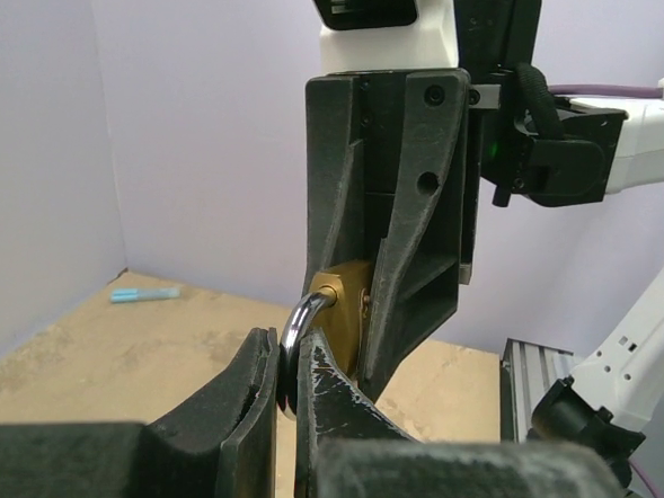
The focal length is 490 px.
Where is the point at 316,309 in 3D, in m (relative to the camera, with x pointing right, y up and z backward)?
(-0.005, -0.019, -0.155)

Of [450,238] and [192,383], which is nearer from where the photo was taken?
[450,238]

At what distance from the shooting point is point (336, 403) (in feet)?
0.28

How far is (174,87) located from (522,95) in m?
0.66

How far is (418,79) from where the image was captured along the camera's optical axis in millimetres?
181

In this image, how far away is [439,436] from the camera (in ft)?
2.03

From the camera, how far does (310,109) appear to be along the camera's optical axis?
19.9cm

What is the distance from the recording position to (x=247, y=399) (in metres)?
0.09

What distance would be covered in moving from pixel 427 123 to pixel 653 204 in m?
0.62

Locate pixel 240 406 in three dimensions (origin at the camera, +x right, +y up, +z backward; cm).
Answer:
(-1.6, -2.8, -8.5)

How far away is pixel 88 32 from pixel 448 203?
0.80 metres

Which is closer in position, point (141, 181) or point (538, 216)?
point (538, 216)

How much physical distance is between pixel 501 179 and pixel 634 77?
1.513 feet

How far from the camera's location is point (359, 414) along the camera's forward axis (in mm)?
82

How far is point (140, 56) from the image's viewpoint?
2.573 feet

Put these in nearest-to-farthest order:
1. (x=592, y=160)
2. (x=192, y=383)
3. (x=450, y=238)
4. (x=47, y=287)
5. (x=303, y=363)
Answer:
(x=303, y=363), (x=450, y=238), (x=592, y=160), (x=192, y=383), (x=47, y=287)

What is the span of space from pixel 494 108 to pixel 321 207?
78 mm

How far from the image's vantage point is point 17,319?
0.72 m

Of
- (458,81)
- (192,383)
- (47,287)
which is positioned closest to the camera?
(458,81)

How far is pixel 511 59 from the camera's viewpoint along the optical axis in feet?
0.86

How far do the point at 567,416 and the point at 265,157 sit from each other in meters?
0.56

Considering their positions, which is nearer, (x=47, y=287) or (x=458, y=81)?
(x=458, y=81)

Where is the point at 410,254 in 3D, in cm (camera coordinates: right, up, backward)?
(2.8, -0.2, -17.1)
